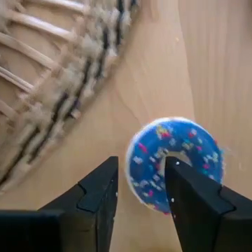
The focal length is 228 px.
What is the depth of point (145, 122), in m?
0.127
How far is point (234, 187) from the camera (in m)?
0.129
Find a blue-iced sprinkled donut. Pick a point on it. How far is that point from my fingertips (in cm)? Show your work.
Where the fingertips would meet: at (141, 168), depth ≈ 11.0 cm
Blue-iced sprinkled donut: at (185, 157), depth ≈ 10.6 cm
Forward = object depth − fingertip depth = 10.6 − 11.0 = -0.4 cm
Right of the fingertips ≈ 2.0 cm
Down from the fingertips ≈ -0.5 cm
Straight-line distance = √(forward² + right² + down²) = √((-0.4)² + 2.0² + (-0.5)²) = 2.1 cm
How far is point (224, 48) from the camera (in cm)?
13.0
